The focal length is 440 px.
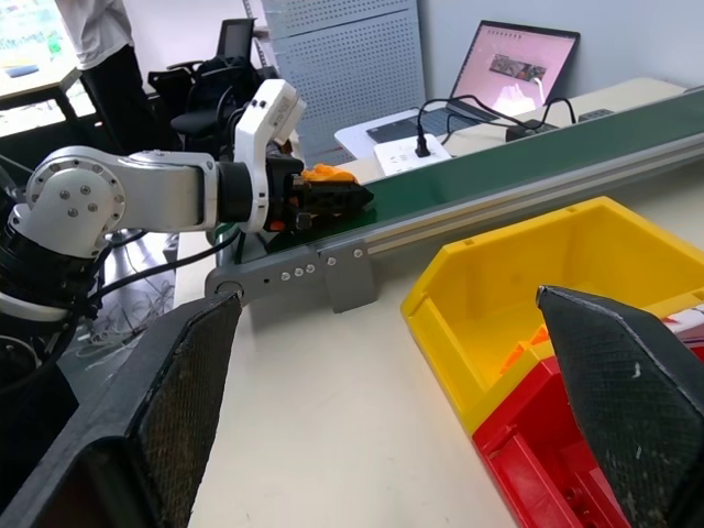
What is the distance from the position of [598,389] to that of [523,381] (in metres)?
0.152

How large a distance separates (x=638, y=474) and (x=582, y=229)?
299mm

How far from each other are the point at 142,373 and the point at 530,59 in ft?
3.900

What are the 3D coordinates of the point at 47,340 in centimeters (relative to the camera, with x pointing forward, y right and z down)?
(31.3, -21.8, 5.6)

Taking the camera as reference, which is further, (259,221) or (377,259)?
(377,259)

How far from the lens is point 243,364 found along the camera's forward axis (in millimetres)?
370

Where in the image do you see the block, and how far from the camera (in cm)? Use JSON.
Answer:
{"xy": [326, 173], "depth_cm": 38.3}

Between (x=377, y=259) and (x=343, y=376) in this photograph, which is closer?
(x=343, y=376)

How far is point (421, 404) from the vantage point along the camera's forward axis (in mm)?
306

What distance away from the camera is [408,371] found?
33.0 cm

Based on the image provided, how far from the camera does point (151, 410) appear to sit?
0.198ft

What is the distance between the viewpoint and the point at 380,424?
300mm

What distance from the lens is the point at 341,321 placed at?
1.273ft

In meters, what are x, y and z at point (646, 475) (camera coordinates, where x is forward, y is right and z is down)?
(0.067, 0.047, 0.033)

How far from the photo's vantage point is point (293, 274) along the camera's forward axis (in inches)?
14.08

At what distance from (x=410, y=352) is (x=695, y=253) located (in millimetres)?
199

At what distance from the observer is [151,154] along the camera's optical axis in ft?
1.034

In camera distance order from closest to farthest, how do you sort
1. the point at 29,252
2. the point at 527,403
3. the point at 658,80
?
1. the point at 527,403
2. the point at 29,252
3. the point at 658,80
